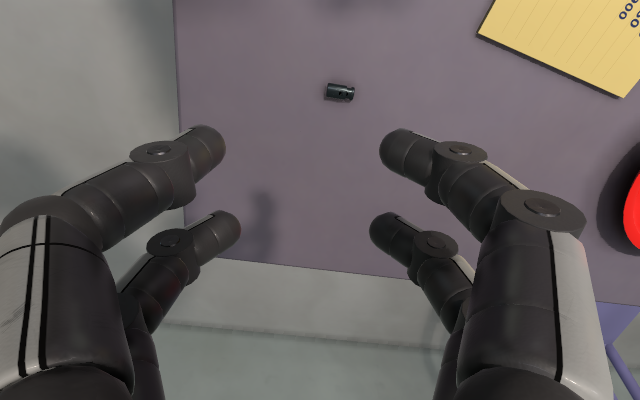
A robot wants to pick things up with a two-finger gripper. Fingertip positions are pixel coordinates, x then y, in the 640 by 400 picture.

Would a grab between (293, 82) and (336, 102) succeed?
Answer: No

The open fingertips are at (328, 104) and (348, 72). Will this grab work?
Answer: Yes

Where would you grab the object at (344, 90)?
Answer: [[336, 107], [344, 72]]

